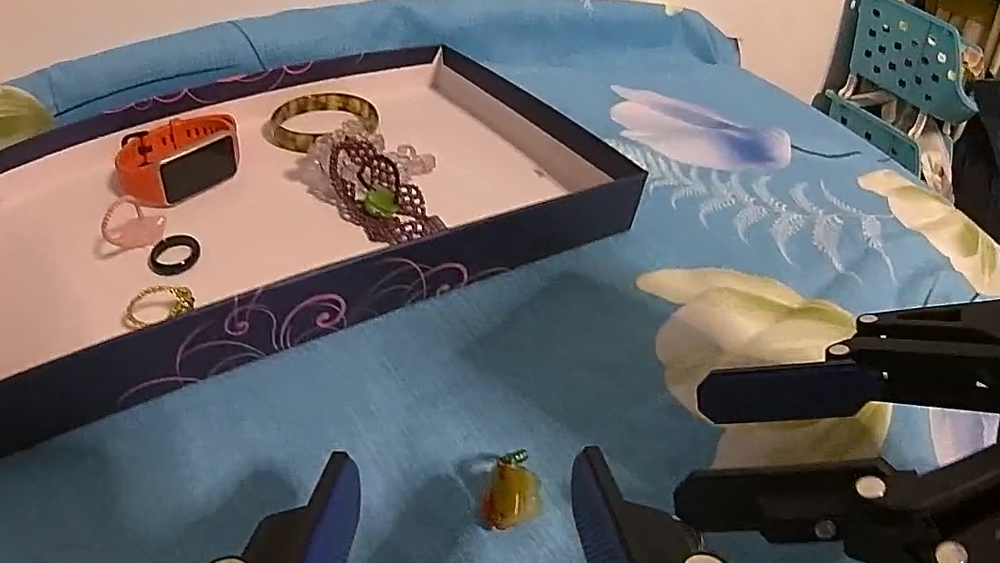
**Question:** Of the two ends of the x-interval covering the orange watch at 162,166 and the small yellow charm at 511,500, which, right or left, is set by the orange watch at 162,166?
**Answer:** left

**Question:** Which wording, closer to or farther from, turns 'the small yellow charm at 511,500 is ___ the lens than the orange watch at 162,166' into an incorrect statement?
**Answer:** farther from

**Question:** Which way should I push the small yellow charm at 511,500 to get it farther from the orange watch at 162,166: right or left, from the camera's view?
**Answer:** right

